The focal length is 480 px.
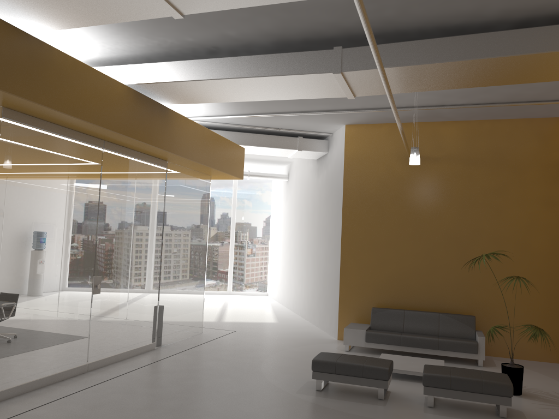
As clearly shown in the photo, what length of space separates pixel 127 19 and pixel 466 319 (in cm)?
747

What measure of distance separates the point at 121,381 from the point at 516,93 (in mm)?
7338

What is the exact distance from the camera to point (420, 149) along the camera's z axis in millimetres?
9752

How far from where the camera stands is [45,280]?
6019 millimetres

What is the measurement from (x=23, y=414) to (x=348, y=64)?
209 inches

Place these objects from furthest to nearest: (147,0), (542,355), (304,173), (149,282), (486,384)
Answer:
(304,173) → (542,355) → (149,282) → (486,384) → (147,0)

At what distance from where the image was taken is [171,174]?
875cm

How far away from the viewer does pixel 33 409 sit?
521cm

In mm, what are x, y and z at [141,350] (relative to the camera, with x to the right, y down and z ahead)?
(-2277, 2321, 7964)

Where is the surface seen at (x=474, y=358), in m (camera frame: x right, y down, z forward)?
(3.29, 2.51, 8.17)

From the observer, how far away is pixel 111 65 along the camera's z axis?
7361mm

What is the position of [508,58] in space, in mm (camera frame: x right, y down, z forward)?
(2519, -1666, 5324)

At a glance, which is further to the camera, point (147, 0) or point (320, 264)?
point (320, 264)

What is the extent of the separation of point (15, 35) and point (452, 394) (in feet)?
20.6

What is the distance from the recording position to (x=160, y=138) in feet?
24.6

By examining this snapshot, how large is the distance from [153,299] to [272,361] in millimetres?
2281

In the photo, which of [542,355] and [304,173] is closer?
[542,355]

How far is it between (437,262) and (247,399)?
5152mm

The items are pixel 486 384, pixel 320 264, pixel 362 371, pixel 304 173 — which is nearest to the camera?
pixel 486 384

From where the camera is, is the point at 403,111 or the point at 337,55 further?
the point at 403,111

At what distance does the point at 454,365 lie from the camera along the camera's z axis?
815 centimetres

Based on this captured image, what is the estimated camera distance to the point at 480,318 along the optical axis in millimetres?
9138

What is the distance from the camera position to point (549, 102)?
8.07 meters
